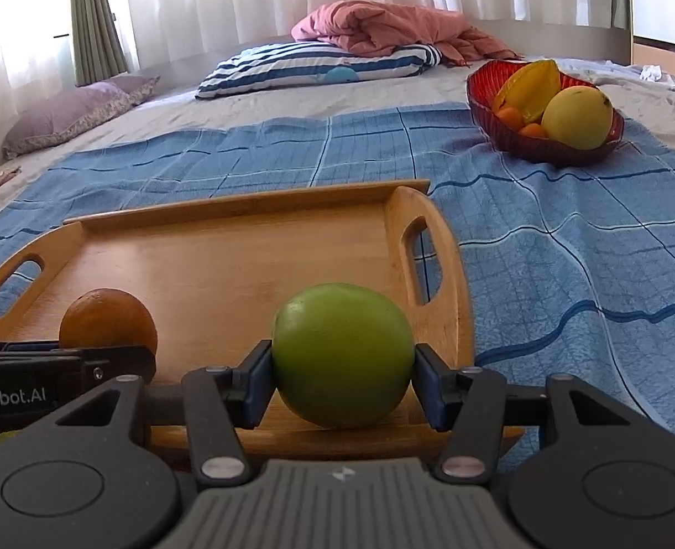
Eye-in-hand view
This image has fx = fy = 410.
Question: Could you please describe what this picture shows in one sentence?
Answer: A black gripper holds a round green fruit in front of a wooden tray on a bed, with a bowl of fruit, pillows and bedding further back.

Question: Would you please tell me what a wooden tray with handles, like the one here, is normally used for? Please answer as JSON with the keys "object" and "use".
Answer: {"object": "wooden tray", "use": "carrying and serving food or drinks"}

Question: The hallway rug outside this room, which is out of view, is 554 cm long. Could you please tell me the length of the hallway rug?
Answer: The hallway rug is 554 cm long.

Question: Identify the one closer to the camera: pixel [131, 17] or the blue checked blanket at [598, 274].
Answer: blue checked blanket at [598, 274]

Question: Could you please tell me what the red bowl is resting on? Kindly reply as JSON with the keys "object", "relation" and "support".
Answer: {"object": "red bowl", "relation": "on", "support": "blue checked blanket"}

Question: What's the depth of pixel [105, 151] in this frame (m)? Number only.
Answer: 0.651

